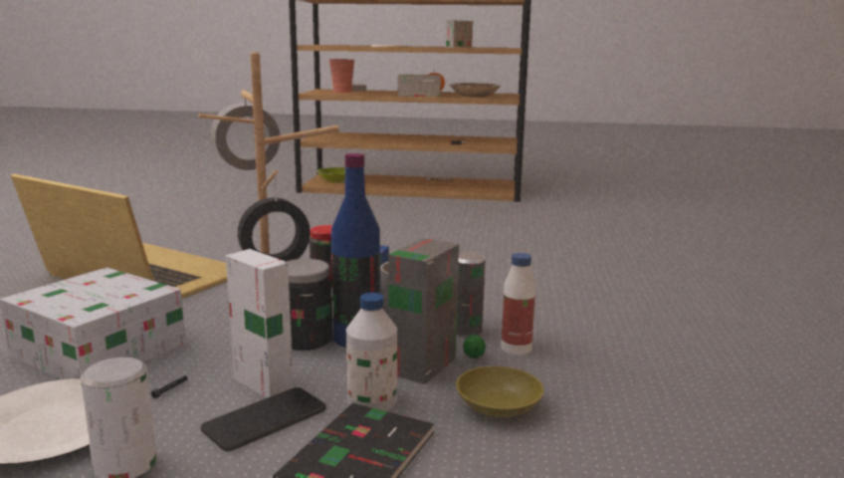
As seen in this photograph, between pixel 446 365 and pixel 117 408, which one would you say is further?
pixel 446 365

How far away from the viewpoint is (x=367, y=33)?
416.0cm

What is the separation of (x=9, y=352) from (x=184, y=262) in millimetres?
443

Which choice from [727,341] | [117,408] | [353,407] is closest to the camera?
[117,408]

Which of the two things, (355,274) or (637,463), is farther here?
(355,274)

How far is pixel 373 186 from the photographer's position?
7.171ft

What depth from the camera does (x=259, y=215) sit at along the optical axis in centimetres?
107.0

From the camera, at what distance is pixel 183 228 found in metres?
1.740

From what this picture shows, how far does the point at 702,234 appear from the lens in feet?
5.755

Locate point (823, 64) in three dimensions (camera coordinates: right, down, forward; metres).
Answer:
(2.282, -0.993, 3.898)

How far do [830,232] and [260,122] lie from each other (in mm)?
1500

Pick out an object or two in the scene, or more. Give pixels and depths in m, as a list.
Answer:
- laptop (105, 238): 1.220 m

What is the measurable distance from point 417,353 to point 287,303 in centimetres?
19.5

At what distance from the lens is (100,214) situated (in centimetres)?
119.5

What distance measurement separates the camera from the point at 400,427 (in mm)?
840

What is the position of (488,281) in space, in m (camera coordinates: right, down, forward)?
(0.134, 0.086, 1.392)

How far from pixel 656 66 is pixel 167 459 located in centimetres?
383.7

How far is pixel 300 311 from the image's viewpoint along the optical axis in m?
1.046
